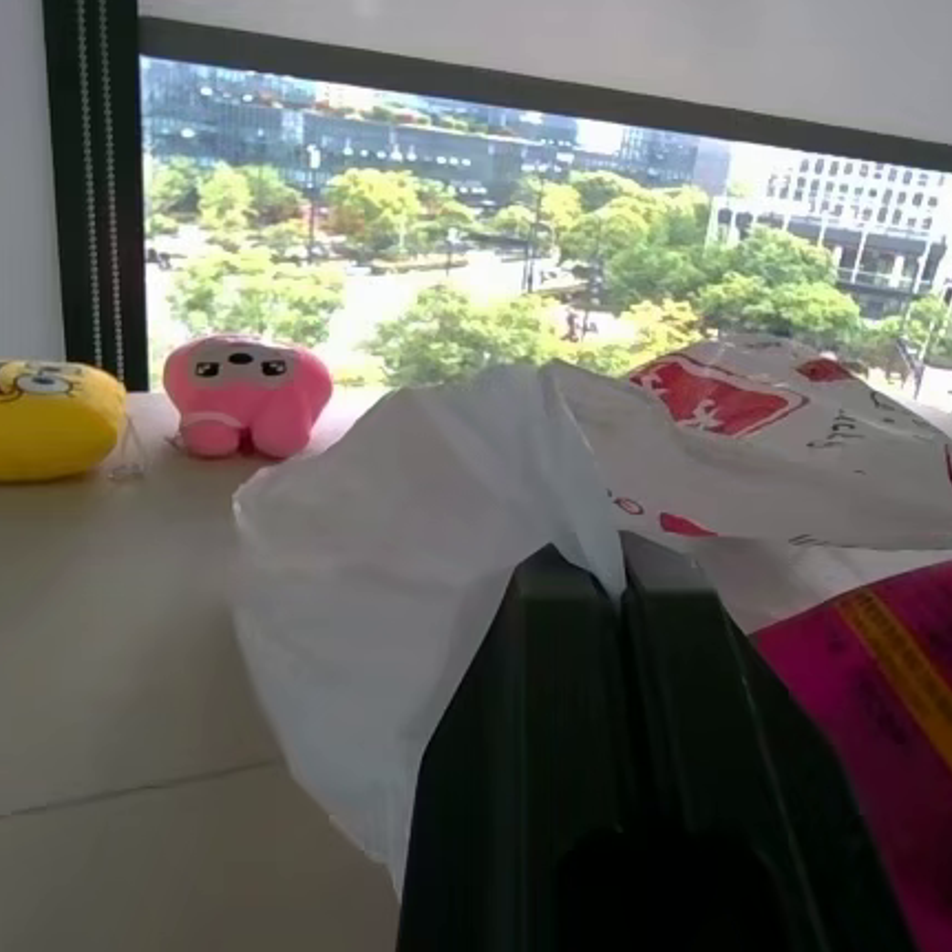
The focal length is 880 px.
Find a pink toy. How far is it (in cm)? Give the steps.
Location: (237, 387)
Edges: (168, 394), (327, 399)
Size in pixels = √((327 − 168)² + (399 − 394)²) = 159 px
Physical size ≈ 9.4 cm
Distance from the camera = focal length × physical size / size in pixels = 880 × 9.4 / 159 = 52.0 cm
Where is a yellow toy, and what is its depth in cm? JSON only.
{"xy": [7, 420], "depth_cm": 43.0}
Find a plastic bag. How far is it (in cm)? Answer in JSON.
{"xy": [385, 542], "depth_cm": 14.2}
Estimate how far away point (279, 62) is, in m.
0.707
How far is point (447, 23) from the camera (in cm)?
73.9
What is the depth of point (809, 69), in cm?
89.3
